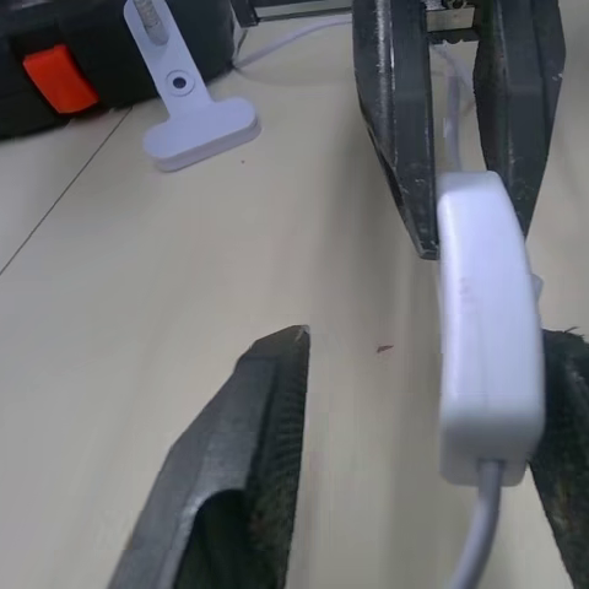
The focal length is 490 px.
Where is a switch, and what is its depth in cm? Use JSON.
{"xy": [488, 319], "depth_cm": 7.0}
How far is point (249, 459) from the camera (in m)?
0.063
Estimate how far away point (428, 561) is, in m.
0.147
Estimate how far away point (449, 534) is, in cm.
15.1
